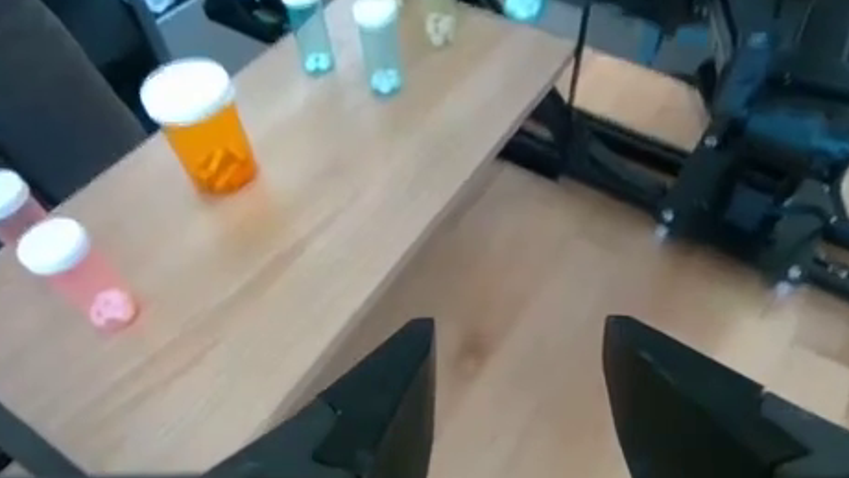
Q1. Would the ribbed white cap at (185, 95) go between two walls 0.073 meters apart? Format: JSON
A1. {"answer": true}

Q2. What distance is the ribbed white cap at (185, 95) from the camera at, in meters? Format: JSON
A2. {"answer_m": 0.312}

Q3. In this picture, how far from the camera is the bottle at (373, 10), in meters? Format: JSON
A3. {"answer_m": 0.377}

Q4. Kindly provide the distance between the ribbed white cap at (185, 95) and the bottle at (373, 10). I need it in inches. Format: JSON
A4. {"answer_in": 5.1}

